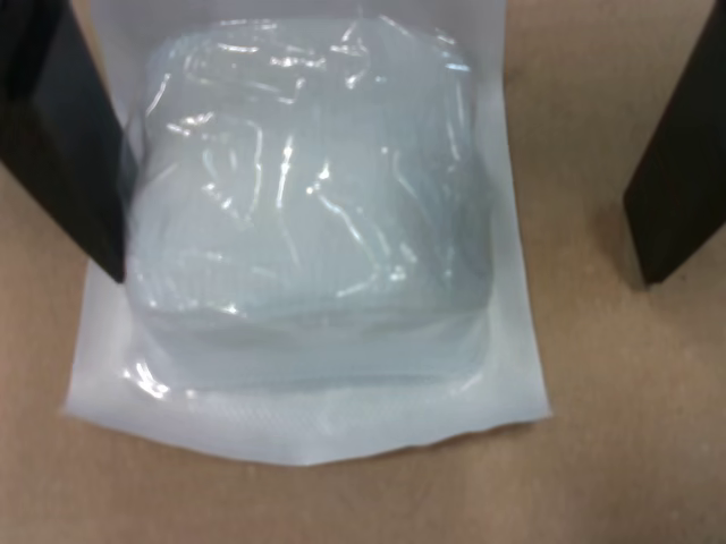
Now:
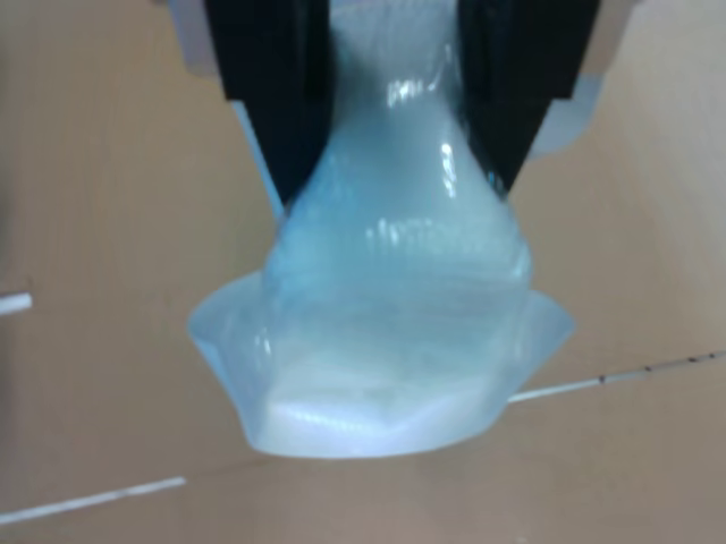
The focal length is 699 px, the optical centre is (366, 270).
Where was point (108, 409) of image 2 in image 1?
out of view
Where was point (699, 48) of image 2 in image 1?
out of view
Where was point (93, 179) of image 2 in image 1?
out of view
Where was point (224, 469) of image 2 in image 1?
out of view
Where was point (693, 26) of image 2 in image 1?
out of view
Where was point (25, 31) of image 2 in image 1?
out of view
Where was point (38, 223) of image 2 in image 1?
out of view
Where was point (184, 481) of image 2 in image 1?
out of view
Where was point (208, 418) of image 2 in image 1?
out of view
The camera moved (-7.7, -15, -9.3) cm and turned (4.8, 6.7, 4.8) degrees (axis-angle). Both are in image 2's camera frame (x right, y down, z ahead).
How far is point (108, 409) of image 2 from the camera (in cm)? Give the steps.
Same point in image 1: out of view, so can't triangulate
Depth by eye ≈ 26.6 cm
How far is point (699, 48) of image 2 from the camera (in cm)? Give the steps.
Same point in image 1: out of view, so can't triangulate
Depth by eye ≈ 36.4 cm
